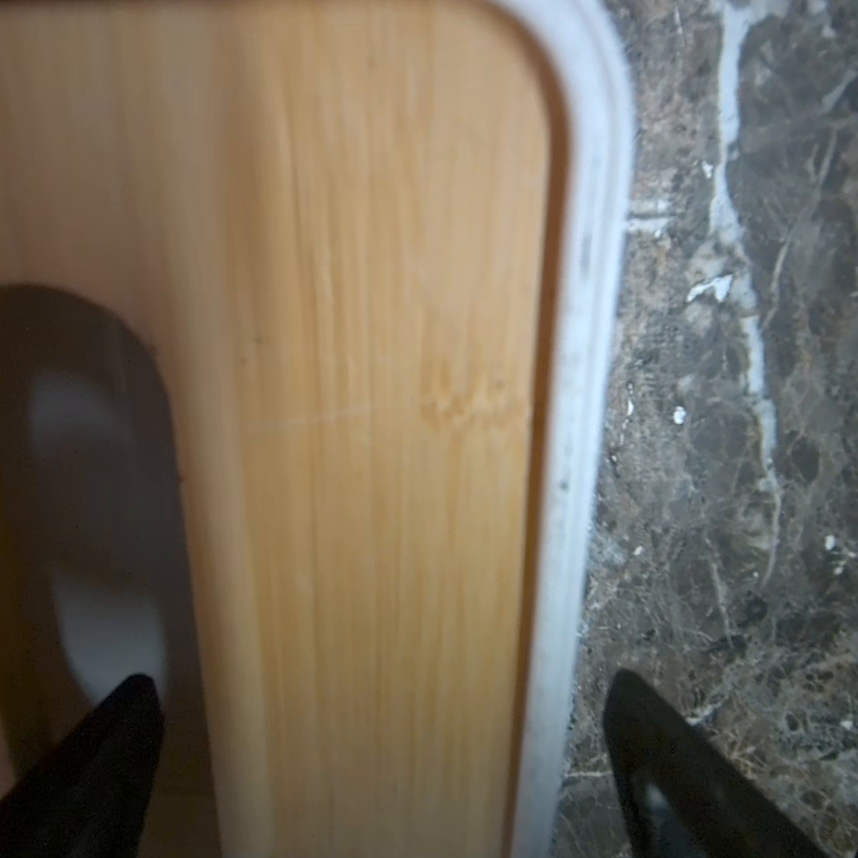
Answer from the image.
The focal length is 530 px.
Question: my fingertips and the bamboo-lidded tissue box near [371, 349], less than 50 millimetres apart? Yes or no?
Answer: no

